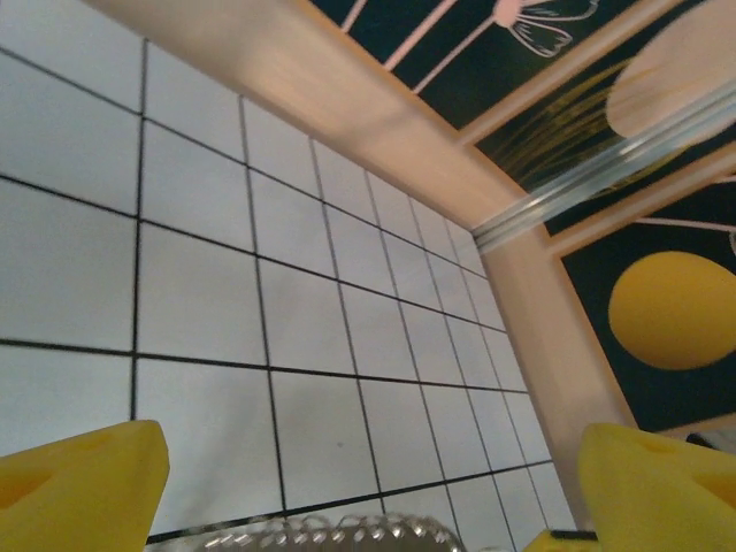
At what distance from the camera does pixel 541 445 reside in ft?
2.130

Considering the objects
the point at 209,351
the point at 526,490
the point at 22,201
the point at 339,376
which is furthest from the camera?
the point at 526,490

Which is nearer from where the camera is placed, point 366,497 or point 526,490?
point 366,497

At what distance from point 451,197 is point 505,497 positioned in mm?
471

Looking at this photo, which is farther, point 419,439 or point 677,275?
point 677,275

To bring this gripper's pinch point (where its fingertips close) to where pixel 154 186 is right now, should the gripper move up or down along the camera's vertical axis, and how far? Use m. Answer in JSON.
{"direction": "up", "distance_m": 0.103}

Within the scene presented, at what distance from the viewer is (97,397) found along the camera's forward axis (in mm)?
245

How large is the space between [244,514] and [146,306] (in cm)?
14.4

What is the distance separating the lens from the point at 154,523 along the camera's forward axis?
23.9 cm

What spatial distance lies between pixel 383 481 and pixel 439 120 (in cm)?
45.4

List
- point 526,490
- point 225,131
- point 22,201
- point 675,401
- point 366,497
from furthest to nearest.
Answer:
point 675,401 > point 526,490 > point 225,131 > point 366,497 > point 22,201

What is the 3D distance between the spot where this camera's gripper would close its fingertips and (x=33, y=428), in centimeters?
20.8

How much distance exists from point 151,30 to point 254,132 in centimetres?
12.8

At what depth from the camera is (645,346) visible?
2.248ft

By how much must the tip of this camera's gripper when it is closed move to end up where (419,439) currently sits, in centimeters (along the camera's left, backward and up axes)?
(-5.1, -34.8, -12.3)

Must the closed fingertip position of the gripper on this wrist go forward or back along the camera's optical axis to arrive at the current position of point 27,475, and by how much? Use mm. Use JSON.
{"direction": "back", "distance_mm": 22}

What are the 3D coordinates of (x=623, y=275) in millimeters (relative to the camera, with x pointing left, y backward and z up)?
(-415, -727, 5)

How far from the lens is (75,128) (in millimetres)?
309

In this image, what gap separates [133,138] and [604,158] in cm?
71.1

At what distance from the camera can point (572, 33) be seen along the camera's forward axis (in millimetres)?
531

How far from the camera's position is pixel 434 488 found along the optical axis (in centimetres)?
42.5

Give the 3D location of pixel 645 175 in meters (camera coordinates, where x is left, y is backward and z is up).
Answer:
(-0.457, -0.736, 0.169)

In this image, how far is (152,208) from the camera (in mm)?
329

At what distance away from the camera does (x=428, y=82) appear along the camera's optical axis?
0.551 metres

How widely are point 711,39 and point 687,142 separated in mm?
161

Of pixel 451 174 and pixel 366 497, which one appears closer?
pixel 366 497

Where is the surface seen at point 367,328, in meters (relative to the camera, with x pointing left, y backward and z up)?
(-0.002, -0.461, -0.050)
